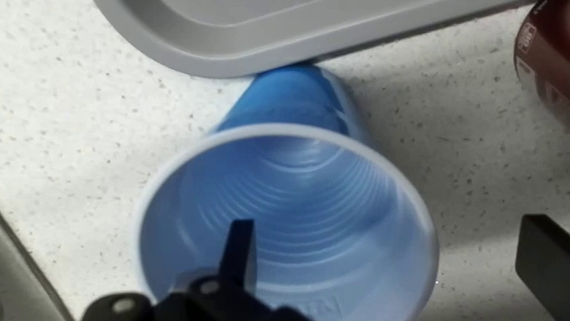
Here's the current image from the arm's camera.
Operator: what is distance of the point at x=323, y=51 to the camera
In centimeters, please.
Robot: The point at x=323, y=51 sits about 22.5cm away.
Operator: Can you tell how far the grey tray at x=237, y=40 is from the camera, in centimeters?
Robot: Roughly 23.3cm from the viewpoint.
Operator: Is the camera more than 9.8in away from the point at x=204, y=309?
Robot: no
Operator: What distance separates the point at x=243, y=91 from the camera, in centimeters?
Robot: 24.9cm, roughly.
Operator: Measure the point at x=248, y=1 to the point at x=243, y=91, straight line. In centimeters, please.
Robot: My estimate is 4.3cm.
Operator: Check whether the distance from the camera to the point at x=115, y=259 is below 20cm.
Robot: no
